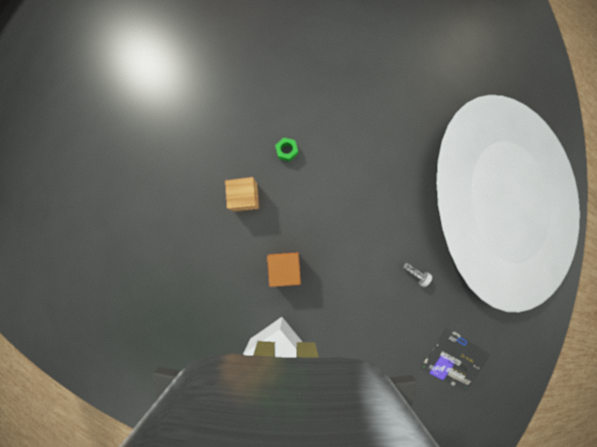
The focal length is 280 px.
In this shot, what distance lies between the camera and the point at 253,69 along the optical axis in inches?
10.83

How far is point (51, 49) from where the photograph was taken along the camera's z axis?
0.923 feet

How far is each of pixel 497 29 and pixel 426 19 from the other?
0.14 metres

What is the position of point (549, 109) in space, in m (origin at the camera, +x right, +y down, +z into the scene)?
(0.389, -0.177, 0.279)

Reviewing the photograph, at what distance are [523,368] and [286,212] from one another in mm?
381

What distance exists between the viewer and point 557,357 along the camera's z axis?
0.833ft

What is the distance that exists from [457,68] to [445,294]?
280 millimetres

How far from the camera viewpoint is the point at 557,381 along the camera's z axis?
880mm

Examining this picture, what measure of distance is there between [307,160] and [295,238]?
77mm

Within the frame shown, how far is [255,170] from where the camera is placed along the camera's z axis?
0.27 m

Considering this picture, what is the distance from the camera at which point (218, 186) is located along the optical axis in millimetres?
266

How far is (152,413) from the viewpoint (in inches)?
1.76

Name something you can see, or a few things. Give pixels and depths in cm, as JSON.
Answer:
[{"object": "nut", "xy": [282, 145], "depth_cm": 26.4}, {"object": "cube", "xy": [242, 194], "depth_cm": 24.0}, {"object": "plate", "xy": [507, 203], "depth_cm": 26.3}, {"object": "block", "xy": [283, 269], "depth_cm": 23.5}, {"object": "bolt", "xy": [419, 275], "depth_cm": 25.2}]

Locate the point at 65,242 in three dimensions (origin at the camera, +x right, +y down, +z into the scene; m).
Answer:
(-0.291, 0.023, 0.260)

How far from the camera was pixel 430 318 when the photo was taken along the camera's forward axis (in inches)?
10.18
